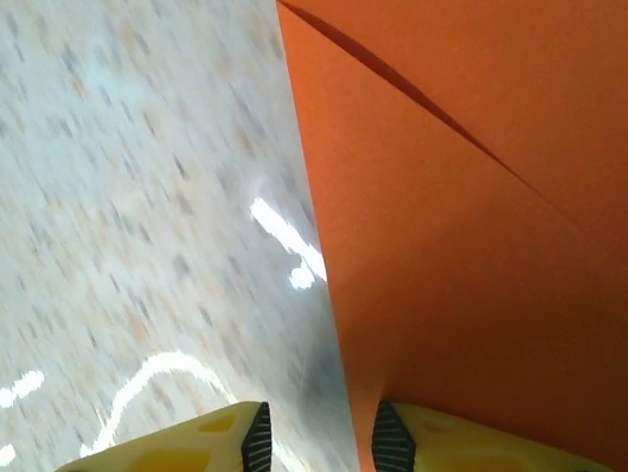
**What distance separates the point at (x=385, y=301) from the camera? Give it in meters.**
About 0.082 meters.

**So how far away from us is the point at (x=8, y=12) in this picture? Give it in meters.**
About 0.113 meters.

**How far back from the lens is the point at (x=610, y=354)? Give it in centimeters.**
About 6.6 centimeters.

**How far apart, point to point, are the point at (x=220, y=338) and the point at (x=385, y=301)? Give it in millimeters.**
About 43 millimeters.

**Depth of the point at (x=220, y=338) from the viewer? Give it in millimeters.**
About 105 millimeters.

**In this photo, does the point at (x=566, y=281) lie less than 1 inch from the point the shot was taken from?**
No.

